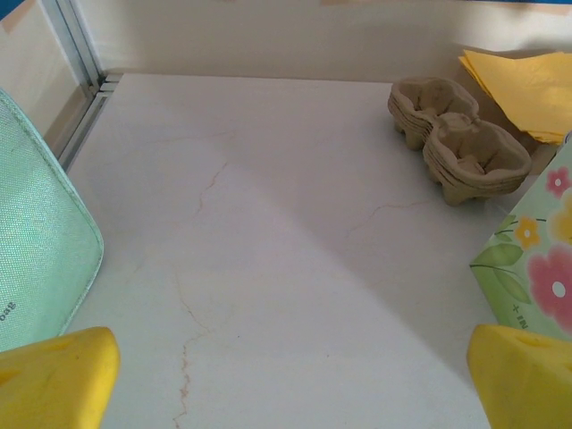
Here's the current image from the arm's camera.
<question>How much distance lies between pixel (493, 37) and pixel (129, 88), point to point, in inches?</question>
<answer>24.6</answer>
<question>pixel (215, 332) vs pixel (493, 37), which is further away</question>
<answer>pixel (493, 37)</answer>
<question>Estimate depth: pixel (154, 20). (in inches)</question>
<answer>22.3</answer>
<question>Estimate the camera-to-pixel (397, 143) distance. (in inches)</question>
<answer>20.4</answer>
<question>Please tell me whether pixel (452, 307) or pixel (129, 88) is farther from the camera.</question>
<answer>pixel (129, 88)</answer>
